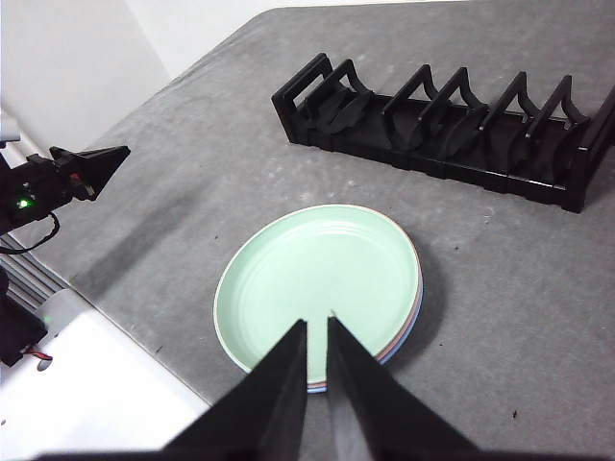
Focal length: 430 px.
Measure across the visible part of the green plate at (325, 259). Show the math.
Actual span ≈ 20.2 cm
Edges: (221, 343), (414, 249)
Apparent span = √((414 - 221)² + (343 - 249)²) = 215 px
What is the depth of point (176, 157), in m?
0.740
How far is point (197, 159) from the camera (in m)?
0.710
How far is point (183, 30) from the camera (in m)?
1.407
